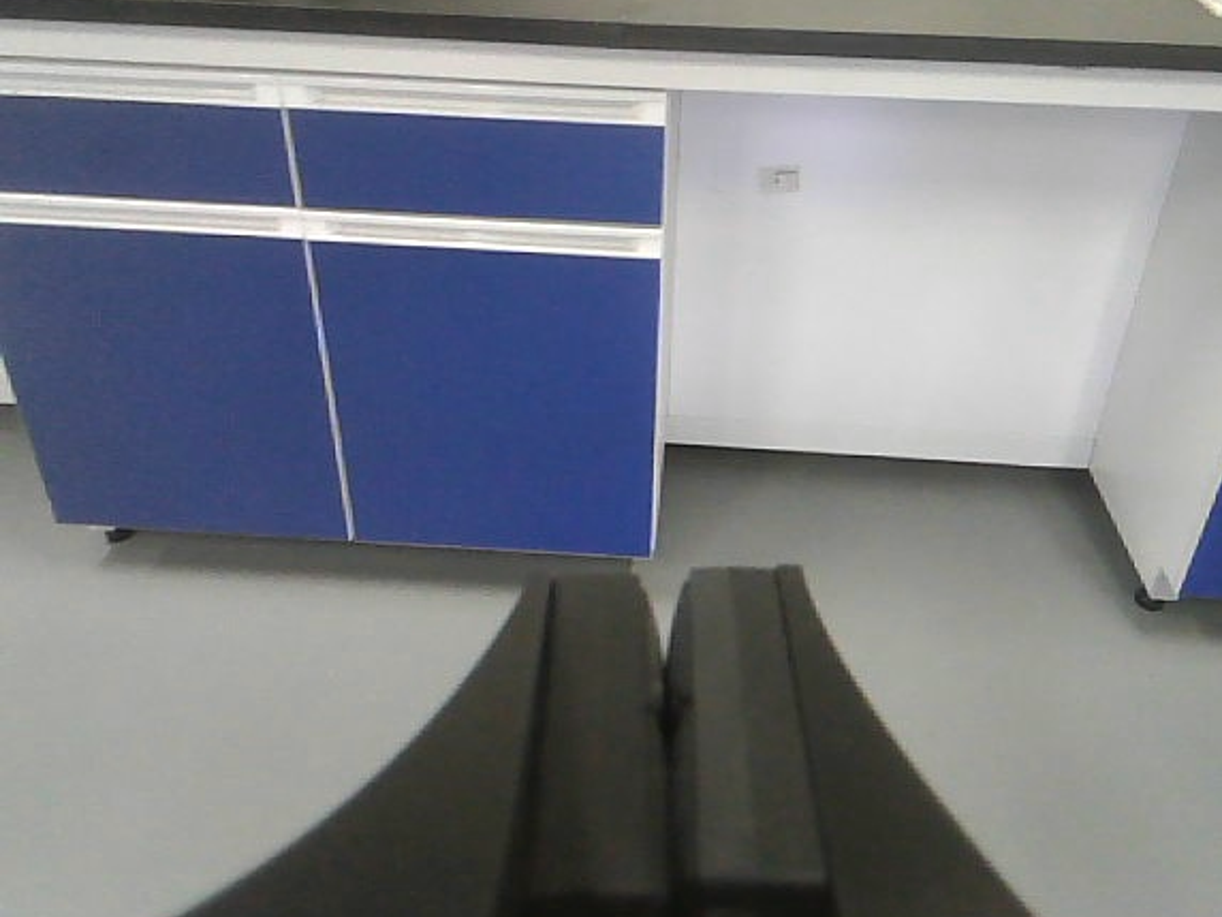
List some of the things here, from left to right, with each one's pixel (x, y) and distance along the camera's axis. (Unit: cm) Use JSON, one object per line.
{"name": "blue and white cabinet", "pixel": [428, 313], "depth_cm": 117.9}
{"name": "white wall socket", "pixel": [785, 178], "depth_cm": 142.7}

